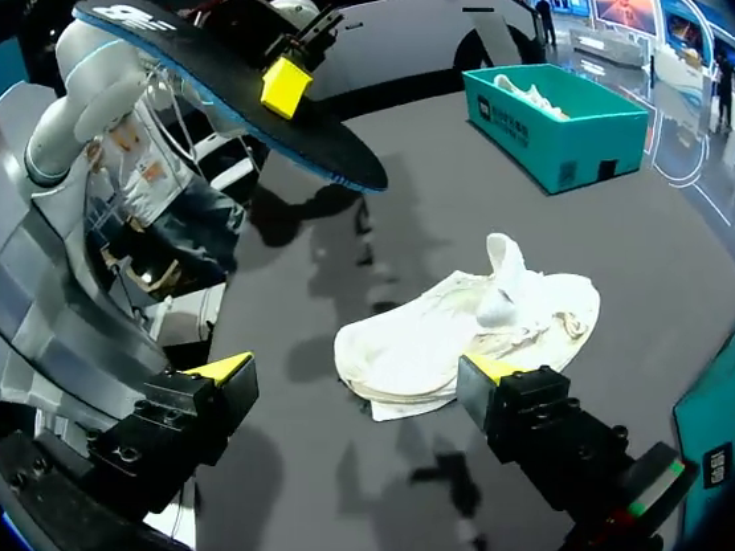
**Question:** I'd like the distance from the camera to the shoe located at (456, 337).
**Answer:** 9 inches

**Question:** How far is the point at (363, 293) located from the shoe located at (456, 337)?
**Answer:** 8 inches

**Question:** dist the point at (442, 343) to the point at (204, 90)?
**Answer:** 9 inches

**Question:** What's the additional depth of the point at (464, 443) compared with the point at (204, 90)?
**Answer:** 6 inches

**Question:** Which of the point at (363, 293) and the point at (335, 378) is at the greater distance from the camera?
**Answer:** the point at (363, 293)

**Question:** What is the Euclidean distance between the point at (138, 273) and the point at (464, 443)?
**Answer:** 82 inches

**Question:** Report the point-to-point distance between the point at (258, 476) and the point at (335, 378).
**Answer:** 6 inches

